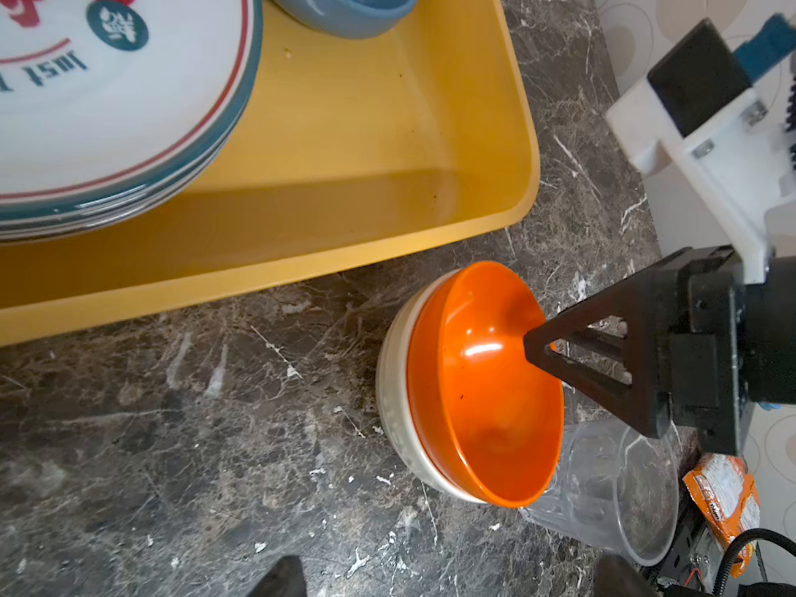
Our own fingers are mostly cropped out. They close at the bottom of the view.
Figure out the three-component gripper-frame offset to the blue bowl @ [343, 6].
left: 5.1 cm, up: 13.7 cm, forward: 19.4 cm

How deep is the yellow-orange plastic bin @ [379, 157] relative to the fingertips, in the gripper's pointing direction?
22.4 cm

vertical distance from gripper axis to the yellow-orange plastic bin @ [379, 157] (gripper frame)?
up: 7.0 cm

Q: lateral offset of the orange bowl @ [486, 402] from the end effector's fingertips.
right: 2.3 cm

Does the ray from the fingers go within 1 cm of the white bowl @ [392, 358]? (yes/no)
no

The white bowl @ [392, 358] — how far ahead of the fingertips along the approach axis?
10.8 cm

